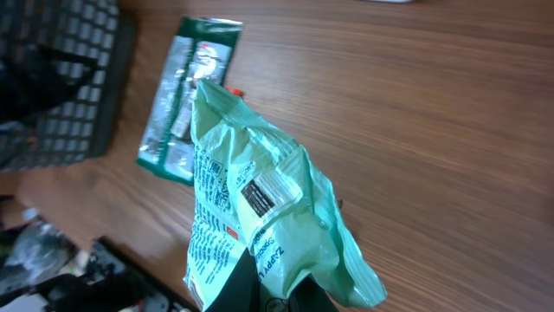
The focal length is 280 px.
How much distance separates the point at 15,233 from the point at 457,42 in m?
2.500

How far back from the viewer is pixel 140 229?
55.2 centimetres

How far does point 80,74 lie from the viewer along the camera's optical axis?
0.353 m

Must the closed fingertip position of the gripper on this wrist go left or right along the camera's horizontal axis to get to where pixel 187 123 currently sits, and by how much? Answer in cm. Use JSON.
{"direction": "left", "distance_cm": 14.2}

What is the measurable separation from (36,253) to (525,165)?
2303 millimetres

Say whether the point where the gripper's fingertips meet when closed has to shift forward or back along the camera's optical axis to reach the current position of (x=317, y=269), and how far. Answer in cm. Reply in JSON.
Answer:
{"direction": "back", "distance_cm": 1.8}

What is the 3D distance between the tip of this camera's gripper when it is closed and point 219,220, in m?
0.024

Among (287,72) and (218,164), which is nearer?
(218,164)

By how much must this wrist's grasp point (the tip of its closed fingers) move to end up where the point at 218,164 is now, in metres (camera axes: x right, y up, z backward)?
(-0.019, 0.032, -0.003)

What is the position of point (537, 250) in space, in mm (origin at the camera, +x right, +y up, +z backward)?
(274, -98, -289)

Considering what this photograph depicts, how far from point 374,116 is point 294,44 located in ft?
0.533

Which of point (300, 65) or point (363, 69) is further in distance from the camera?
point (300, 65)

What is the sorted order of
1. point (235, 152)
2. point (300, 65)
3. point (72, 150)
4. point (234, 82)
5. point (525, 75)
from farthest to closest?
point (72, 150), point (234, 82), point (300, 65), point (525, 75), point (235, 152)

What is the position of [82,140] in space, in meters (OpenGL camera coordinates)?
(-0.383, 0.029, -0.557)

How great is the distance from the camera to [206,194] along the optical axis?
0.103 meters

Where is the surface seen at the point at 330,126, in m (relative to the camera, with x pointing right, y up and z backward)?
(0.078, 0.041, -0.392)

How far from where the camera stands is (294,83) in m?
0.418

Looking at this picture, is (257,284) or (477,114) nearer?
(257,284)

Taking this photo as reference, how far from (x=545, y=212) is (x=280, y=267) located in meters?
0.354

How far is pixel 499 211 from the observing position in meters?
0.304

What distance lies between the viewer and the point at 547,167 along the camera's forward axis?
288 mm

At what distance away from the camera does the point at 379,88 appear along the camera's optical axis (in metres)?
0.365

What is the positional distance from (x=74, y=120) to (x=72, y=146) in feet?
0.182

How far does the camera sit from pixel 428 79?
1.116 ft

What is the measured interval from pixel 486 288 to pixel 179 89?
0.513 m

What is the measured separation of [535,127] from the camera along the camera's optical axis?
29.4 centimetres

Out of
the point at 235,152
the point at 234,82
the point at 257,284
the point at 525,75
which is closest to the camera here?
the point at 257,284
